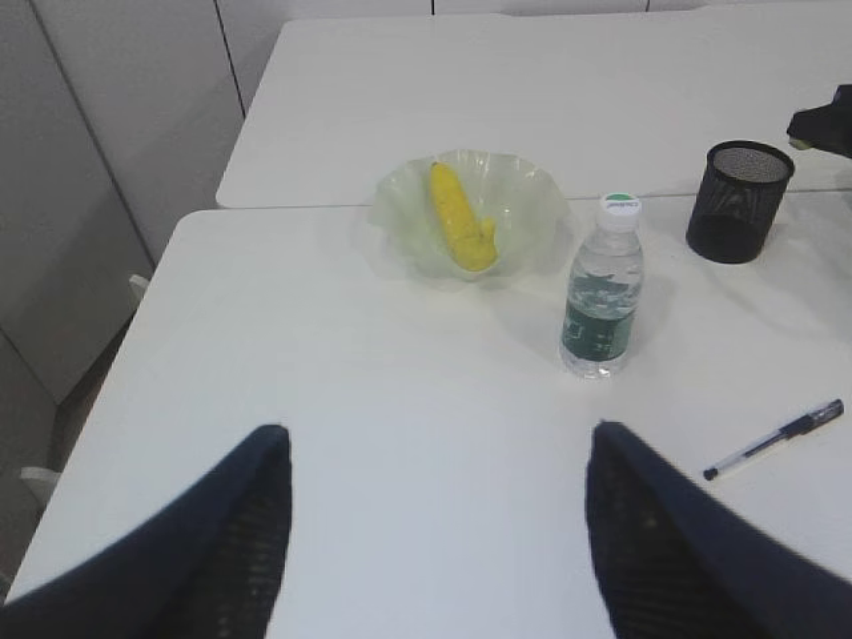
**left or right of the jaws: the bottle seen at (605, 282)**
Right.

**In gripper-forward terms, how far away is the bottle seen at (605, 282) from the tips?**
40.1cm.

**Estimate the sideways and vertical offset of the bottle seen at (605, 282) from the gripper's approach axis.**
Right: 14.0cm; down: 10.7cm.

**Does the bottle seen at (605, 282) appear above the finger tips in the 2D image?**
Yes.

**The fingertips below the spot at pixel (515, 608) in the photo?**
No.

